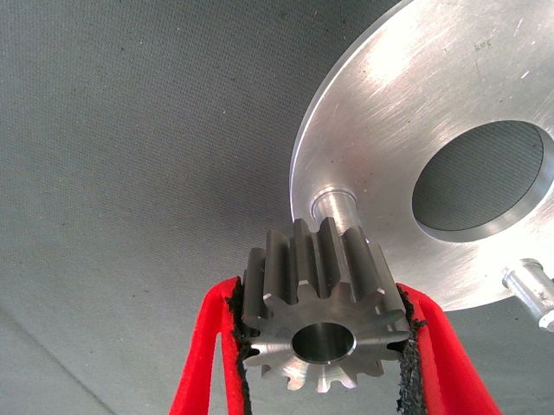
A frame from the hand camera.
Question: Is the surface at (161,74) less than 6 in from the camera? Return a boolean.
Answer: True

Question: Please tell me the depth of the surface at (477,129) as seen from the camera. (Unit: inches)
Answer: 4.4 in.

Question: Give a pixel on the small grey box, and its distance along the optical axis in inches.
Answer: Not in the image.

